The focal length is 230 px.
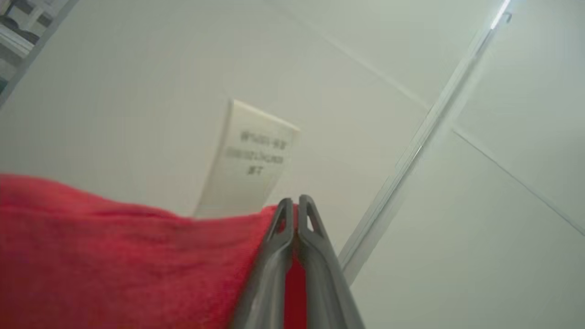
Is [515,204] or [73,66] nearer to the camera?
[73,66]

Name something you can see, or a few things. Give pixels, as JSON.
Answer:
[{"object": "white label", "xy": [251, 160]}]

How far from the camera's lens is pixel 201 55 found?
43.1cm

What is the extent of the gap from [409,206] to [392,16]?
403 millimetres

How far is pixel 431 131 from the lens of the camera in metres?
0.476

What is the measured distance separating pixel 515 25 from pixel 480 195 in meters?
0.391

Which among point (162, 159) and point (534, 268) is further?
point (534, 268)

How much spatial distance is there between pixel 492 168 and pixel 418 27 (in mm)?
348

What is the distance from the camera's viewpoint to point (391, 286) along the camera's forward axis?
1.619 ft

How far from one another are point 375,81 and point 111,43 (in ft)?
1.714

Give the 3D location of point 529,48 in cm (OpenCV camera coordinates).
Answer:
(54.0, -30.9, 47.9)

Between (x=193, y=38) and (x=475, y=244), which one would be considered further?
(x=475, y=244)

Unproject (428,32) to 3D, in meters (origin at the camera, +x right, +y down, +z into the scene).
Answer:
(0.289, -0.321, 0.467)

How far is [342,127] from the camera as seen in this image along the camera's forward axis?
46.8cm

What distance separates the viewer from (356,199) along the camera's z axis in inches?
18.70

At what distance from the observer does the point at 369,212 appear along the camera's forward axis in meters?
0.477

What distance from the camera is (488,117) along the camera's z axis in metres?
0.483

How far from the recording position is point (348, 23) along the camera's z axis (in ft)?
1.507
